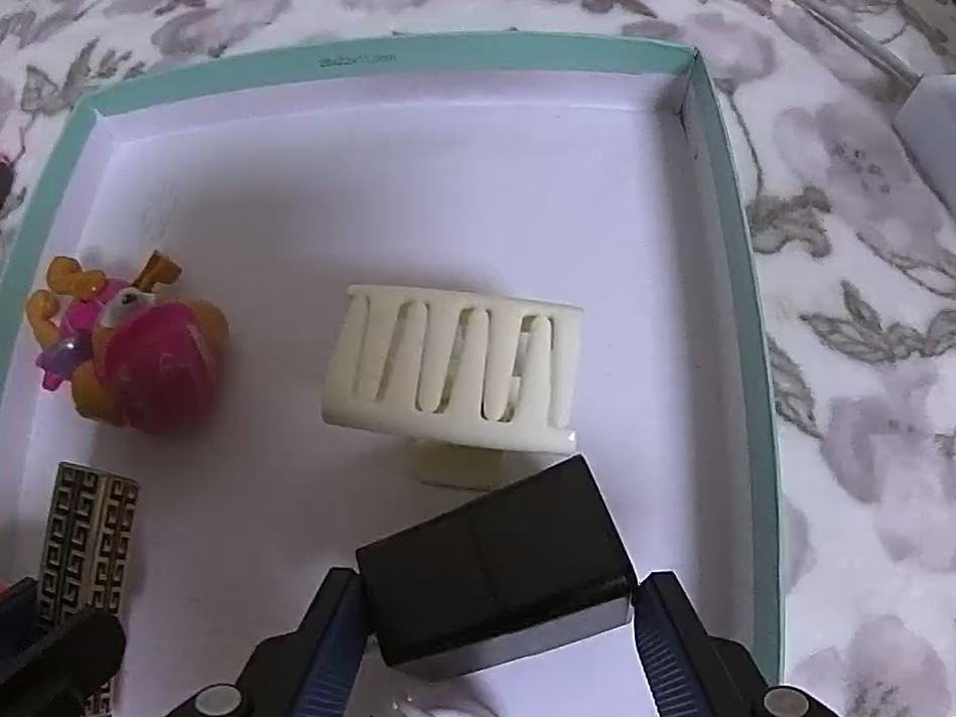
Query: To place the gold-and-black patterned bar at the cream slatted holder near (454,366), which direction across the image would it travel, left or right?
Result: right
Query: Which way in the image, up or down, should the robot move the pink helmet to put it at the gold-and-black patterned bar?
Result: down
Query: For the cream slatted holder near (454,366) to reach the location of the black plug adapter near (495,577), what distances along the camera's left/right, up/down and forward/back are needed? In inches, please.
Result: right by 0.3; down by 1.6; back by 0.4
